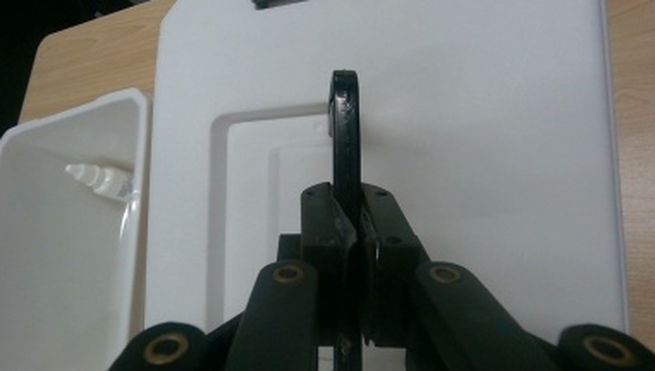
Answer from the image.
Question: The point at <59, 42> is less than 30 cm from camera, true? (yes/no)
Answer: No.

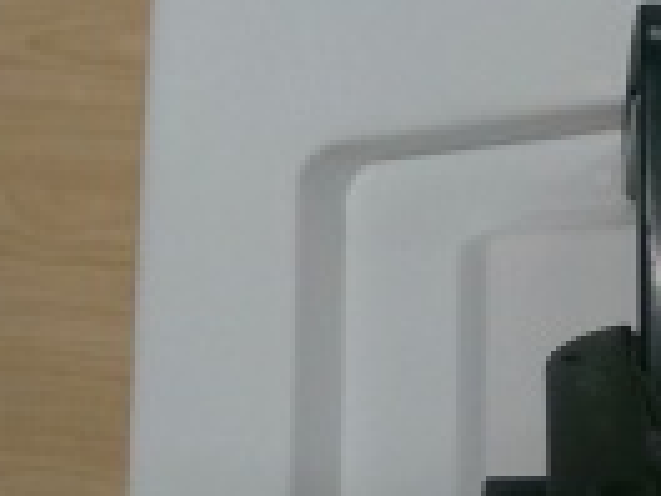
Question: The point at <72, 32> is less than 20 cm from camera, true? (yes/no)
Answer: No.

